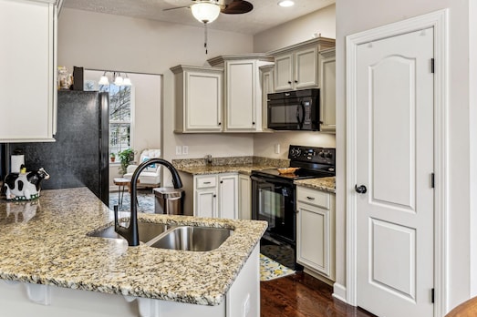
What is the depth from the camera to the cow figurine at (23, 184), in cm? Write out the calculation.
Edge pixels: (5, 178), (49, 178)
Real size across the view ~ 31.9 cm
Apparent size = 49 - 5 = 44 px
Focal length ~ 360 px
Distance from the camera = focal length * real size / apparent size = 360 * 31.9 / 44 = 261.0 cm
